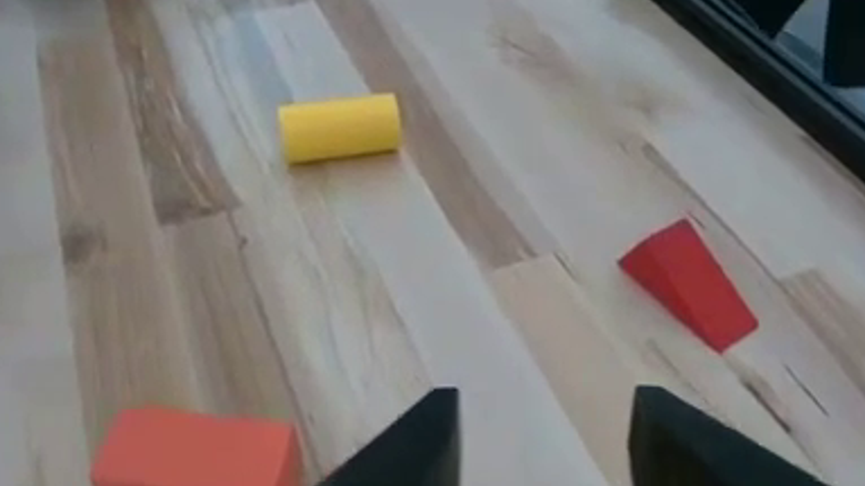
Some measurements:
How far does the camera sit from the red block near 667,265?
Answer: 32.9 centimetres.
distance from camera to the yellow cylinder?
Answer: 37.4 centimetres.
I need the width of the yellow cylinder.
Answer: 2.8 centimetres.
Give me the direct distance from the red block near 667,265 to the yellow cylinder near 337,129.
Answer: 17.8 centimetres.
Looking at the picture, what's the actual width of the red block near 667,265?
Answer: 3.1 centimetres.
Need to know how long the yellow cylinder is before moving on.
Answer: 6.1 centimetres.
